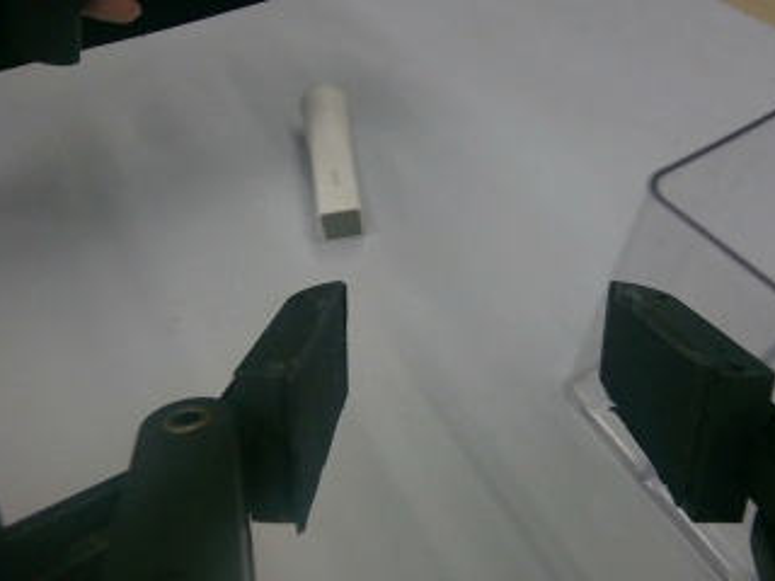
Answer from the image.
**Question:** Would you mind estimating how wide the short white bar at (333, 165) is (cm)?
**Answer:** 2.0

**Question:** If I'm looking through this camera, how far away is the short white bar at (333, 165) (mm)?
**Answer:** 251

